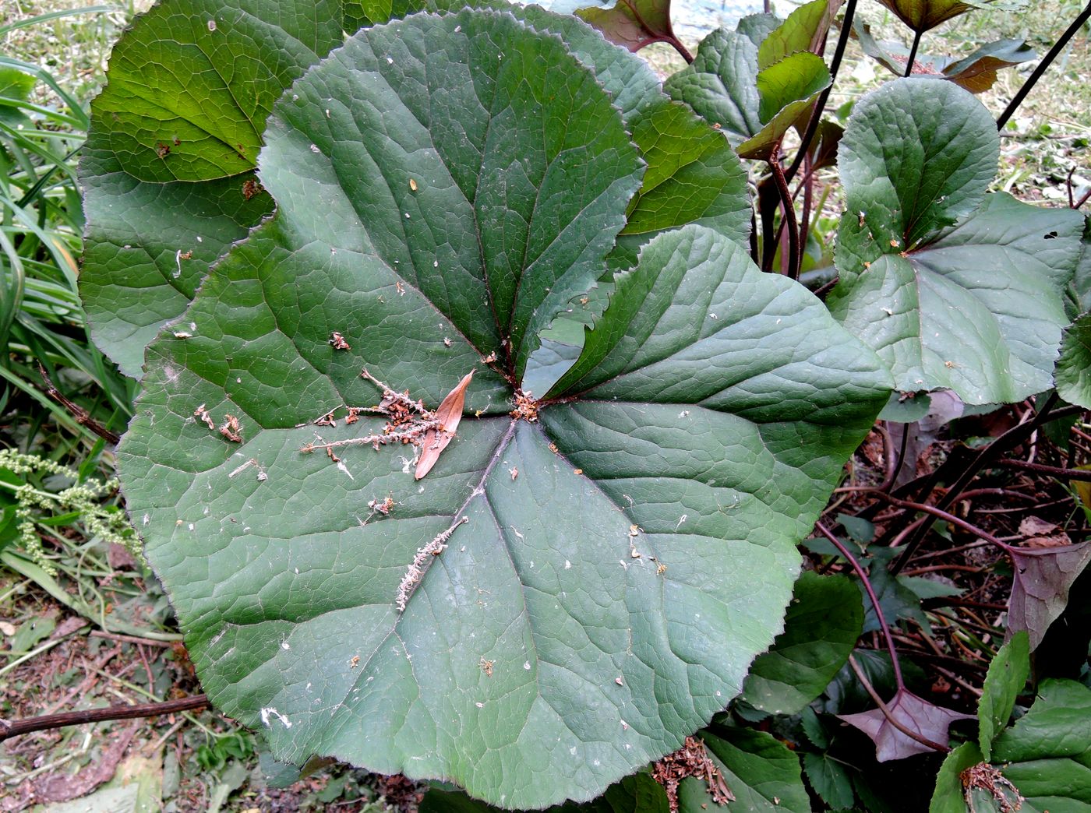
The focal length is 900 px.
straight-line distance the green leaf near (512, 512) to the reddish leaf stem near (874, 605): 21.1 centimetres.
the dead leaf fragment near (908, 718) depth from viewpoint: 41.5 centimetres.
lens-to-reddish leaf stem near (874, 605) distance: 43.4 centimetres.
lens-to-green leaf near (512, 512) distance: 32.6 centimetres.
measured depth of the dry plant stem near (976, 466): 46.0 centimetres.
point-to-point distance the dead leaf fragment near (908, 718)–the spot at (269, 339): 33.0 centimetres.
dist the spot at (566, 251) to the dry plant stem near (976, 466): 26.3 centimetres.
larger camera distance the spot at (269, 339) or the spot at (711, 201): The spot at (711, 201).
